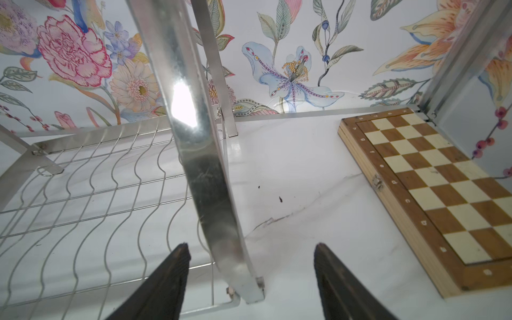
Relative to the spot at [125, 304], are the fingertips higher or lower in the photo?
Higher
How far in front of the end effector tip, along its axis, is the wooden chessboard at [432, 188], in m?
0.114 metres
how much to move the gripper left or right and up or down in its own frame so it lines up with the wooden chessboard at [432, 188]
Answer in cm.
Right 22.8 centimetres, then down 4.9 centimetres
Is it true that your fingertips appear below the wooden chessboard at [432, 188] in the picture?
Yes
